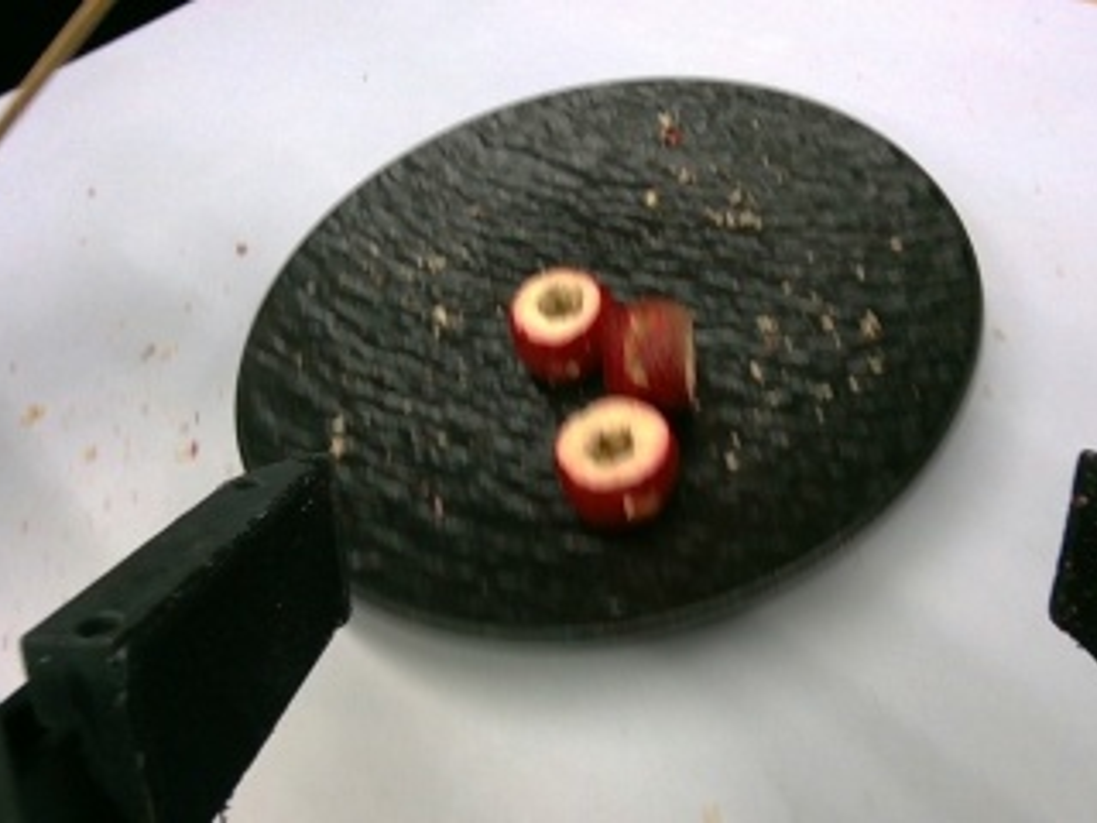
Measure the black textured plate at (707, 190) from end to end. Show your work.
Actual span ≈ 19.9 cm
Edges: (245, 360), (971, 360)
Span in pixels = 971 - 245 = 726 px
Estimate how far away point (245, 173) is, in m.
0.32
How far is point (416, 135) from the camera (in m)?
0.32
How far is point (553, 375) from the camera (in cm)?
20.2
